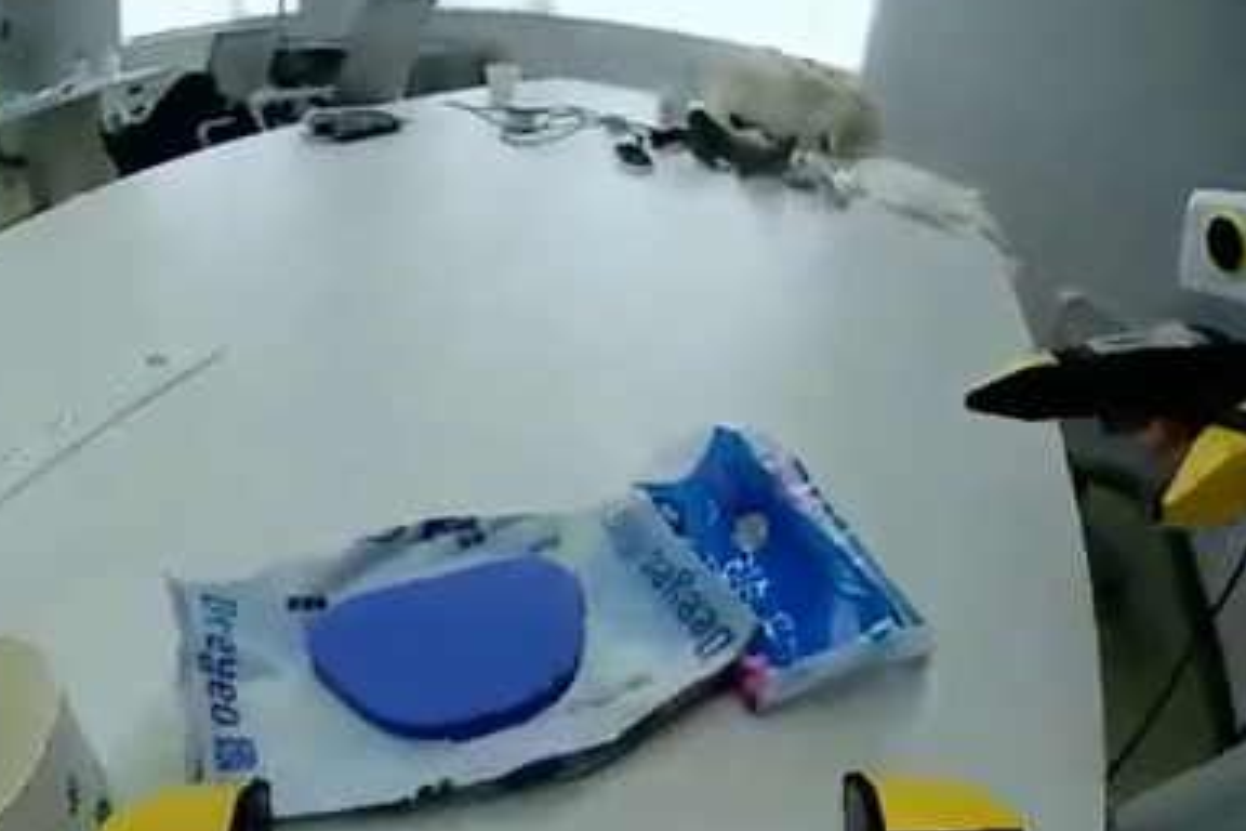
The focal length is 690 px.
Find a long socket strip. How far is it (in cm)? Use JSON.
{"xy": [30, 462], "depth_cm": 32.8}
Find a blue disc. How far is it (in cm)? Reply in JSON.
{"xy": [439, 654], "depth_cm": 25.0}
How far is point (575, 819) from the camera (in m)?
0.22
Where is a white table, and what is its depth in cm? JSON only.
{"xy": [403, 313], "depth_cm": 48.2}
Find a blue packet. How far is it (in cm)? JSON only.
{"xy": [790, 589], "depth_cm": 28.2}
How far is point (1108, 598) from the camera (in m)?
1.16
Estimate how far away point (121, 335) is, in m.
0.44
